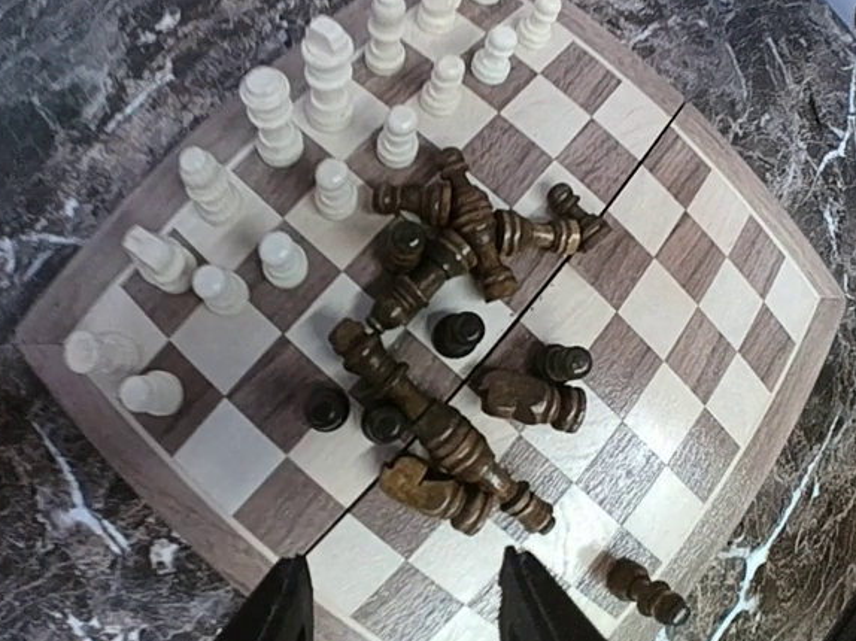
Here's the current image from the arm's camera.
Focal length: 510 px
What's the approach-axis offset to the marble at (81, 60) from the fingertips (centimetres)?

Approximately 18.5 centimetres.

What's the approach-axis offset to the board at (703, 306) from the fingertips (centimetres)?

Approximately 11.4 centimetres.

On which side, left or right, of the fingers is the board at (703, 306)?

Right.

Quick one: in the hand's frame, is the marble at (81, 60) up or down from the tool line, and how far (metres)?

0.120 metres up.

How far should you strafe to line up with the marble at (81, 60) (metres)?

0.169 metres left.

